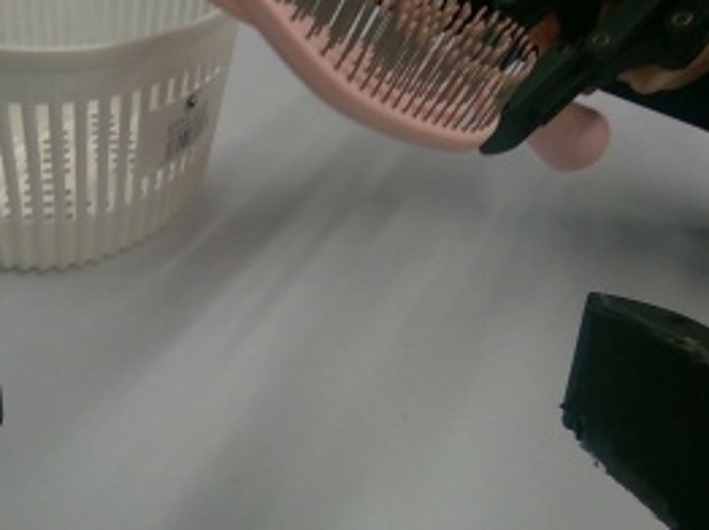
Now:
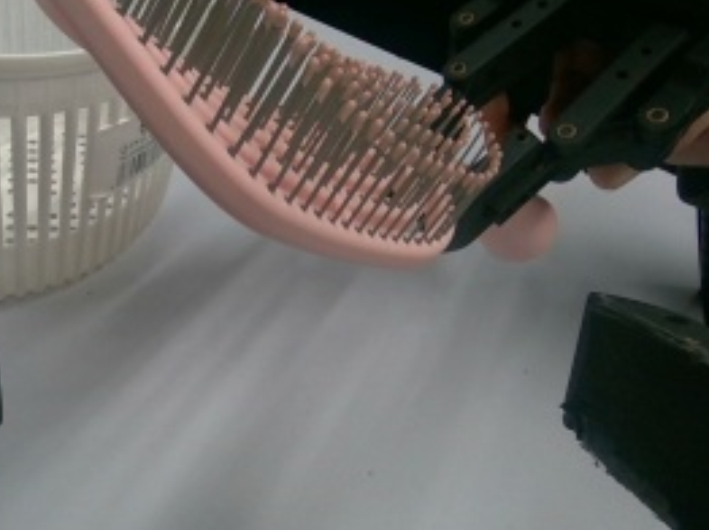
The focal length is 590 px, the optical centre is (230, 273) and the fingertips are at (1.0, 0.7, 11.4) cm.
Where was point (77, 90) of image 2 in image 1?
[131, 76]
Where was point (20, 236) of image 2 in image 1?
[80, 211]
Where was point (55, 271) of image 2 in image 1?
[111, 242]
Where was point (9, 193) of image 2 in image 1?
[68, 172]
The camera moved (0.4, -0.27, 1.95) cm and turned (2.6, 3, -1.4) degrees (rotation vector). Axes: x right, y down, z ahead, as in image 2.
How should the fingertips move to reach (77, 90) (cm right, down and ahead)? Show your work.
Same point in image 1: (131, 76)
Lens distortion: small
With the camera's turn undone = (131, 76) rotated by (-2.6, -3, 1.4) degrees = (105, 101)
Parallax in x = 105 - 77 = 28 px
Pixels from centre = 105 - 230 = -125 px
Depth = (focal length × move right - pixels from centre × move ahead) / parallax = (590 × 0.4 - (-125) × 1.95) / 28 = (236 - (-243.75)) / 28 = 479.75 / 28 = 17.1 cm
Right of the camera = (x - centre x) × depth / focal length = (77 - 230) × 17.1 / 590 = -4.4 cm
Down from the camera = (y - centre y) × depth / focal length = (90 - 273) × 17.1 / 590 = -5.3 cm
From the fingertips = (right, down, depth) - fingertips = (-4.4, -5.3, 17.1) - (1.0, 0.7, 11.4) = (-5.4, -6.0, 5.7) cm
Between the fingers? no
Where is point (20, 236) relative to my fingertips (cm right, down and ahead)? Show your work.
Same point in image 1: (80, 211)
Lens distortion: small
With the camera's turn undone = (80, 211) rotated by (-2.6, -3, 1.4) degrees = (49, 233)
Parallax in x = 49 - 20 = 29 px
Pixels from centre = 49 - 230 = -181 px
Depth = (focal length × move right - pixels from centre × move ahead) / parallax = (590 × 0.4 - (-181) × 1.95) / 29 = (236 - (-352.95)) / 29 = 588.95 / 29 = 20.3 cm
Right of the camera = (x - centre x) × depth / focal length = (20 - 230) × 20.3 / 590 = -7.2 cm
Down from the camera = (y - centre y) × depth / focal length = (236 - 273) × 20.3 / 590 = -1.3 cm
From the fingertips = (right, down, depth) - fingertips = (-7.2, -1.3, 20.3) - (1.0, 0.7, 11.4) = (-8.2, -2.0, 8.9) cm
Between the fingers? no
